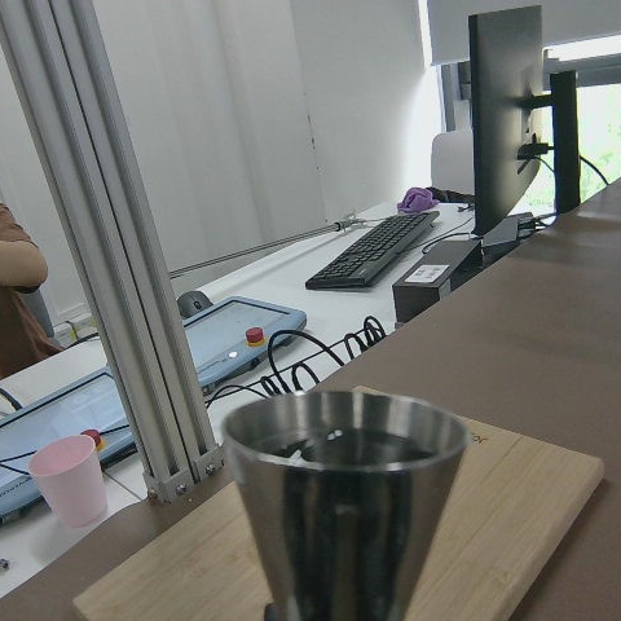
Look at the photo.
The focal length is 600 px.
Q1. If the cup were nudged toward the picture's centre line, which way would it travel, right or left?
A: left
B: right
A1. B

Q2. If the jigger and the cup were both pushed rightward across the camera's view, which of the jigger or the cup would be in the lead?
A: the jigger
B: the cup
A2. A

